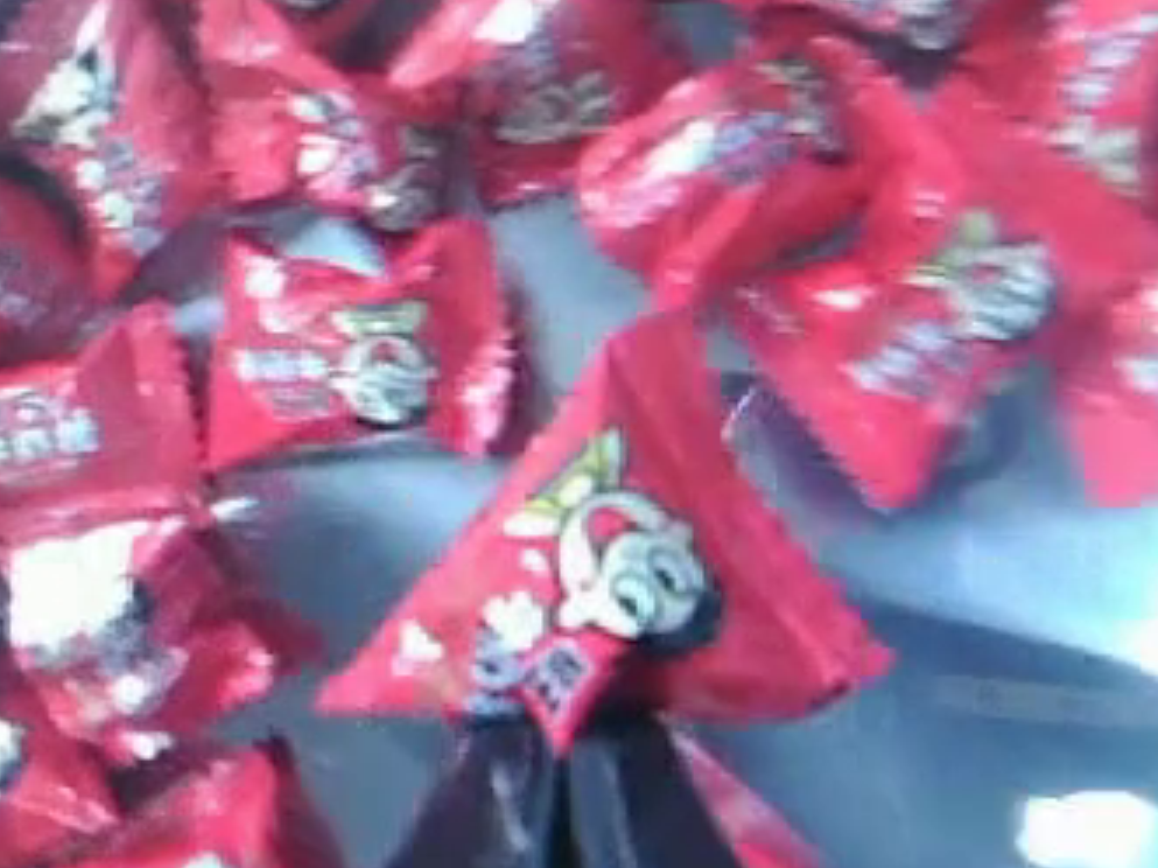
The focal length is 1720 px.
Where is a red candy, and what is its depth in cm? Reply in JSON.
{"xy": [337, 355], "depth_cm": 20.3}
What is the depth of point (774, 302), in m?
0.20
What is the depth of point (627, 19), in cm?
19.5
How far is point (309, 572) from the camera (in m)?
0.22
